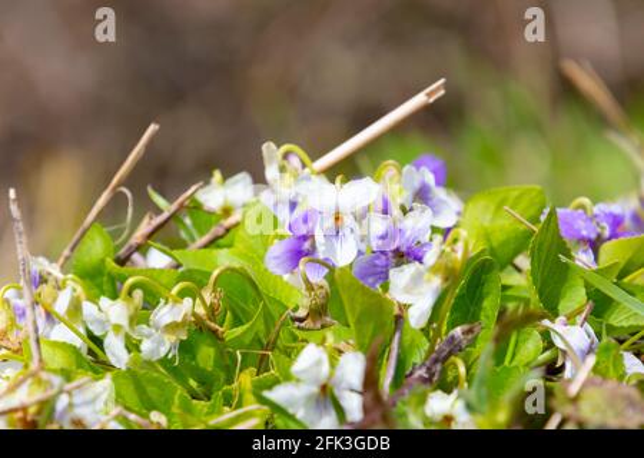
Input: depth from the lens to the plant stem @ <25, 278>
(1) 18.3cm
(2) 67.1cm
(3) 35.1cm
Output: (3)
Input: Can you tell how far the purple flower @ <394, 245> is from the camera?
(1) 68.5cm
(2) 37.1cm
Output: (2)
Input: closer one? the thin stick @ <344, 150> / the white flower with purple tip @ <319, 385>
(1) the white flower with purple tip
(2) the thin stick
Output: (1)
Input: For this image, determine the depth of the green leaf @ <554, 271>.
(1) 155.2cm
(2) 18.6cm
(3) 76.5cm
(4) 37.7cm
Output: (4)
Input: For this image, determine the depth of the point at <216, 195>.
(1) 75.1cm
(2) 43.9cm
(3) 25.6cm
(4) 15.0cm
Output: (2)
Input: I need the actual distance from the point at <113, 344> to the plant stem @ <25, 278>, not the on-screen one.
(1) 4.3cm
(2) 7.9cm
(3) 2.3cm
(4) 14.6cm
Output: (3)
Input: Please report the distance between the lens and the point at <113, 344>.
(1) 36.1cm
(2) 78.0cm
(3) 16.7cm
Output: (1)
